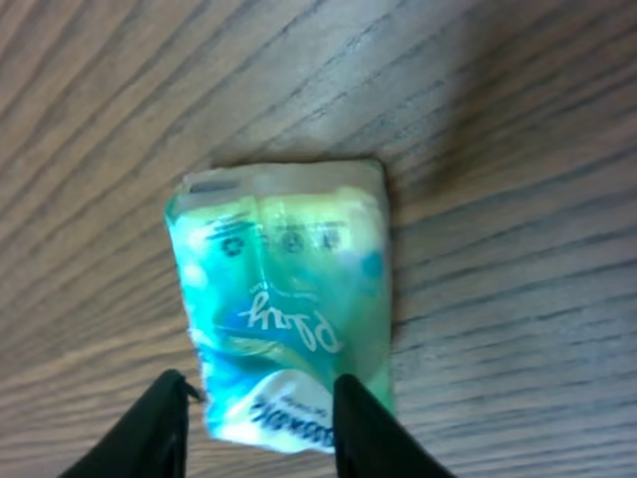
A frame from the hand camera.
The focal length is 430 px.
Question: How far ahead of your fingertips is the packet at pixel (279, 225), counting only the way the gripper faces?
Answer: Something like 0.018 metres.

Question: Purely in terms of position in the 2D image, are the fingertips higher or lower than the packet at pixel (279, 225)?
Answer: The fingertips are lower in the 2D image.

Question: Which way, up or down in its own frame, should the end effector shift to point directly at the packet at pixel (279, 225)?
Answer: It's up in the gripper's frame.

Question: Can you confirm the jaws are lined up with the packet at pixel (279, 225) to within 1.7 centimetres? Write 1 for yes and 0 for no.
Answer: 0

